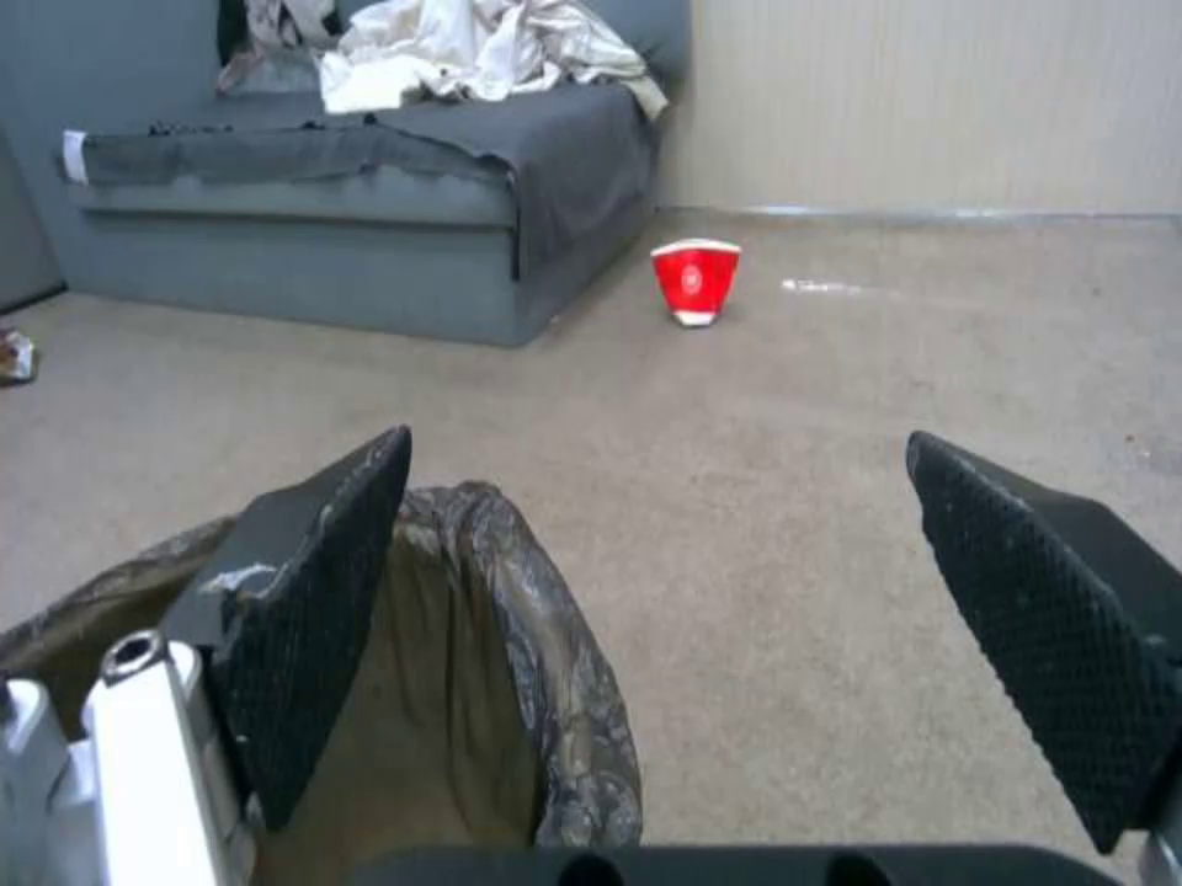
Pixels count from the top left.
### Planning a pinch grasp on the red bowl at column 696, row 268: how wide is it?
12.2 centimetres

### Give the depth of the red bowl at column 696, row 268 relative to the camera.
102.9 centimetres

